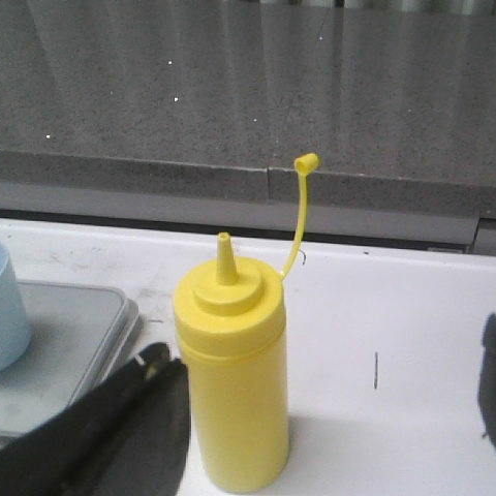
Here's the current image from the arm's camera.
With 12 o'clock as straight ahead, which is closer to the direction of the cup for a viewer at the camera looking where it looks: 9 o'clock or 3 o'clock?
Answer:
9 o'clock
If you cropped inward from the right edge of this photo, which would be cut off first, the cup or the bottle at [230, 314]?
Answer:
the bottle
